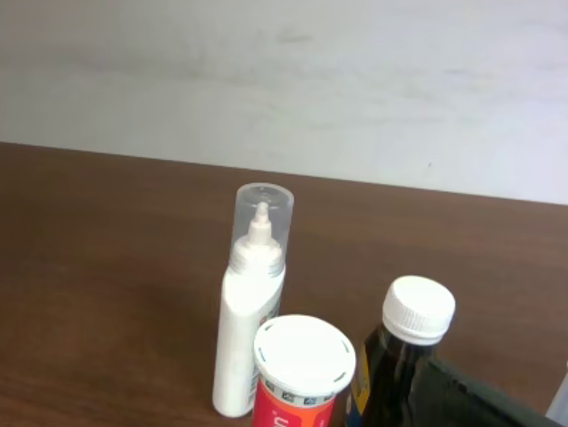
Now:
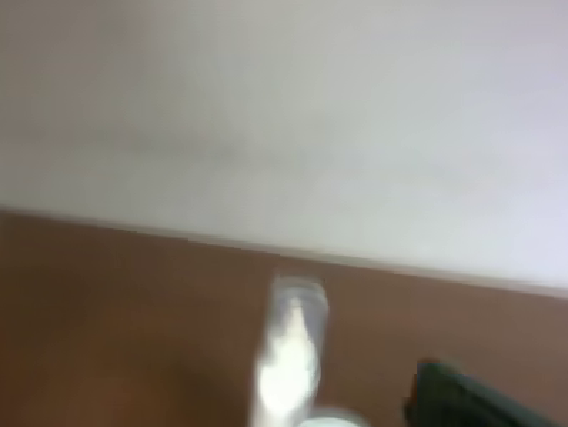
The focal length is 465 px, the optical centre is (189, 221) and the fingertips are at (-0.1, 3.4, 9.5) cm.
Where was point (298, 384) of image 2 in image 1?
[264, 287]
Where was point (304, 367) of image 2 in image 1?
[270, 269]
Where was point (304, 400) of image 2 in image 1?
[270, 299]
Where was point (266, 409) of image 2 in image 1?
[232, 314]
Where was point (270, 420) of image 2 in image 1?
[236, 324]
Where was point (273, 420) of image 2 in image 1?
[239, 324]
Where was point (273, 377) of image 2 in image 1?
[238, 281]
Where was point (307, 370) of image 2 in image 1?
[273, 269]
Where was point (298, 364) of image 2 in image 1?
[264, 267]
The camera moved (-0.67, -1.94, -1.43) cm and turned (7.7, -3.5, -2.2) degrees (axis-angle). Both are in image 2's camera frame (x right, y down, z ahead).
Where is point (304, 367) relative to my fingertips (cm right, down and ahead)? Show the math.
In image 1: (270, 269)
Lens distortion: small
Corrected for the turn = (270, 269) rotated by (-7.7, 3.5, 2.2) degrees = (299, 338)
Shift in y = 338 - 367 = -29 px
Pixels from centre = 338 - 221 = 117 px
Depth = (focal length * move down - pixels from centre * move ahead) / shift = (465 * (-1.94) - 117 * (-1.43)) / (-29) = (-902.1 - (-167.31)) / (-29) = -734.79 / (-29) = 25.3 cm
Right of the camera = (x - centre x) * depth / focal length = (304 - 189) * 25.3 / 465 = 6.3 cm
Down from the camera = (y - centre y) * depth / focal length = (367 - 221) * 25.3 / 465 = 7.9 cm
From the fingertips = (right, down, depth) - fingertips = (6.3, 7.9, 25.3) - (-0.1, 3.4, 9.5) = (6.4, 4.5, 15.8) cm
If I closed now, would that point be between the fingertips? no
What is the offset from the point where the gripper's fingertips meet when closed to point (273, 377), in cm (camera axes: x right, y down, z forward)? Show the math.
In image 1: (238, 281)
Lens distortion: small
Corrected for the turn = (238, 281) rotated by (-7.7, 3.5, 2.2) degrees = (265, 349)
Shift in y = 349 - 377 = -28 px
Pixels from centre = 349 - 221 = 128 px
Depth = (focal length * move down - pixels from centre * move ahead) / shift = (465 * (-1.94) - 128 * (-1.43)) / (-28) = (-902.1 - (-183.04)) / (-28) = -719.06 / (-28) = 25.7 cm
Right of the camera = (x - centre x) * depth / focal length = (273 - 189) * 25.7 / 465 = 4.6 cm
Down from the camera = (y - centre y) * depth / focal length = (377 - 221) * 25.7 / 465 = 8.6 cm
From the fingertips = (right, down, depth) - fingertips = (4.6, 8.6, 25.7) - (-0.1, 3.4, 9.5) = (4.7, 5.2, 16.2) cm
If I closed now, would that point be between the fingertips? no
